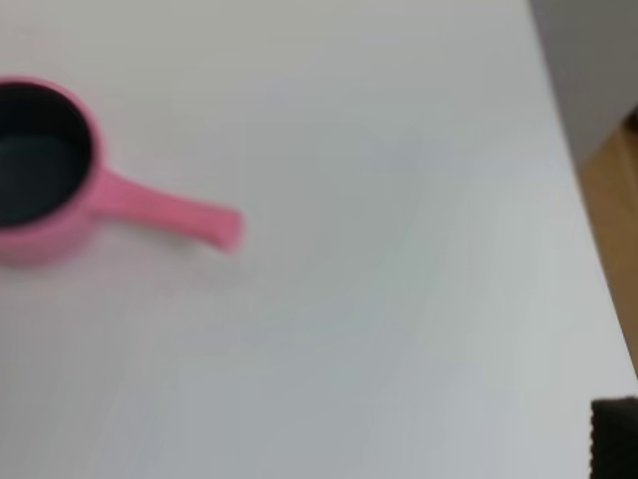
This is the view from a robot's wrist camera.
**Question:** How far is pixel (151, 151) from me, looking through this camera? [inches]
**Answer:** 21.6 in

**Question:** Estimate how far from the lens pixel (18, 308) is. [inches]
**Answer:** 20.2 in

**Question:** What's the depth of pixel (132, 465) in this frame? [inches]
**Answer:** 18.9 in

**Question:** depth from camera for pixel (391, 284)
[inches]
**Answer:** 20.3 in

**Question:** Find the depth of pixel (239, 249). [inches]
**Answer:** 20.7 in

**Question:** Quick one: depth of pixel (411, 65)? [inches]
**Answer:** 22.3 in

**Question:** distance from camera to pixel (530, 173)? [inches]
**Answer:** 21.2 in

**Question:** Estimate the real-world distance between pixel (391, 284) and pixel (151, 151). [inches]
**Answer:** 6.6 in

